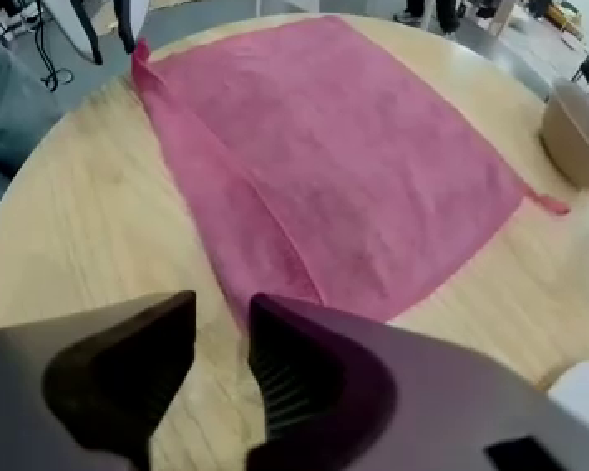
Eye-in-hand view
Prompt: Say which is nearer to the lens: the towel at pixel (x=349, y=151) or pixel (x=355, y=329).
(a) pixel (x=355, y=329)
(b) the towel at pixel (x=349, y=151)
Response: a

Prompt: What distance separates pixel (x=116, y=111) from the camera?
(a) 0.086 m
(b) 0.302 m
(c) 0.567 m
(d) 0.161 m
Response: d

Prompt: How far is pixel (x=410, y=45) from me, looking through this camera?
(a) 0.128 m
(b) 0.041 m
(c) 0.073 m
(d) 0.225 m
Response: d

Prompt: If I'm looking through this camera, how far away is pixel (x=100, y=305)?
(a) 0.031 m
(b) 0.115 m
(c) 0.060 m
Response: b

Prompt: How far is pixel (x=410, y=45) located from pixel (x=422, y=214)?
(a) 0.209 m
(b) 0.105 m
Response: a

